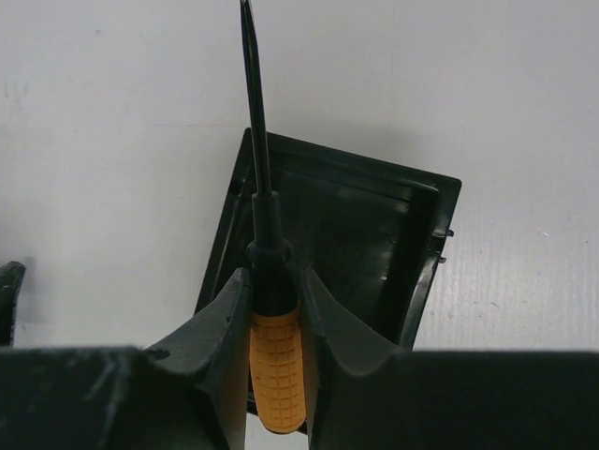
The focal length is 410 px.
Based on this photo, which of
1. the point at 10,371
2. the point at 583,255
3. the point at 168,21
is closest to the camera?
the point at 10,371

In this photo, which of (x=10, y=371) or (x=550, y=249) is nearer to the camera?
(x=10, y=371)

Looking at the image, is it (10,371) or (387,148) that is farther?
(387,148)

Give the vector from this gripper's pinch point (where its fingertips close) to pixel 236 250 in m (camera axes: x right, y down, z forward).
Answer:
(-0.029, -0.004, 0.085)

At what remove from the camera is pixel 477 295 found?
0.918ft

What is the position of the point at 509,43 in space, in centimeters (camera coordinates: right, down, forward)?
(14.4, -12.4, 28.1)

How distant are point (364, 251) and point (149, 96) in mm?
209

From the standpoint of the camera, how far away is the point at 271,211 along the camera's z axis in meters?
0.125

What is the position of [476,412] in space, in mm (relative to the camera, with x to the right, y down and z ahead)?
(13, 14, 30)

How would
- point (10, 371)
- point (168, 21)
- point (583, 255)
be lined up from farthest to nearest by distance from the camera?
point (168, 21) > point (583, 255) > point (10, 371)

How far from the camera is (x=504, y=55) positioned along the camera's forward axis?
0.281 metres

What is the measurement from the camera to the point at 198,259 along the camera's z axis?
1.013 ft

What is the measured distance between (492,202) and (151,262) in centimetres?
25.6

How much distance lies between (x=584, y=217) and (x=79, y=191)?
0.376 meters

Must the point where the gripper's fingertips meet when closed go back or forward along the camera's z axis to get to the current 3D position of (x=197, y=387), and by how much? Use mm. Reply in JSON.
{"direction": "back", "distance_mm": 93}

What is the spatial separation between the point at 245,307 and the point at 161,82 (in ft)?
0.853

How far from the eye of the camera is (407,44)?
29.1 cm

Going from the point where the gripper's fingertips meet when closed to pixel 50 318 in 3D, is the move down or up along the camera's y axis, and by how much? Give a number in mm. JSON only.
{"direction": "down", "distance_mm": 59}

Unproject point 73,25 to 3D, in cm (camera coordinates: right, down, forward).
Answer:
(-19.1, -16.8, 33.0)

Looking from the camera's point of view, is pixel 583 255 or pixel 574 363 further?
pixel 583 255

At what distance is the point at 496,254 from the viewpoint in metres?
0.279

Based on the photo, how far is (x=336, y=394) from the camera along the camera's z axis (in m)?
0.068

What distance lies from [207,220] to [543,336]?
0.249 meters

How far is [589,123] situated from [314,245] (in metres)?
0.199

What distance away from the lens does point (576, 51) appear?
27.5cm

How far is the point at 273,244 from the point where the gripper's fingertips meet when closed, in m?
0.026

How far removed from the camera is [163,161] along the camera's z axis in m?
0.315
